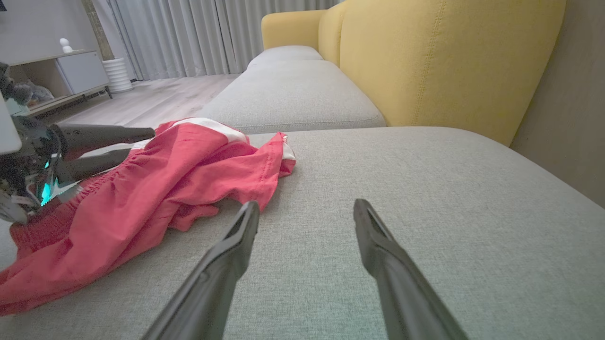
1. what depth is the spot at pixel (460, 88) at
509 millimeters from the camera.
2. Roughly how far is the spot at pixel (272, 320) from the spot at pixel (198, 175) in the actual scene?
Looks like 143 millimeters.
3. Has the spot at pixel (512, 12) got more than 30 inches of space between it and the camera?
Nope.
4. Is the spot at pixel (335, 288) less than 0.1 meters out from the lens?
Nope.
